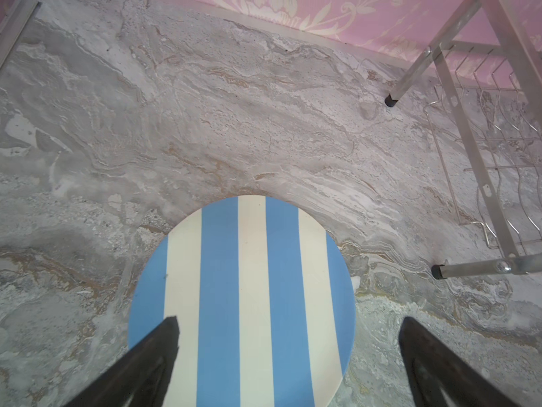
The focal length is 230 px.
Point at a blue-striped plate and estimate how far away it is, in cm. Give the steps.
Pixel: (247, 273)
Endpoints: (132, 301), (354, 301)
Size in pixels = 354 − 132 = 222 px
Actual size ≈ 20.4 cm
Depth = focal length × actual size ÷ size in pixels = 230 × 20.4 ÷ 222 = 21.1 cm
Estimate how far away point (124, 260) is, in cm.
20.9
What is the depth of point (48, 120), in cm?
22.8
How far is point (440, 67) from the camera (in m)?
0.263
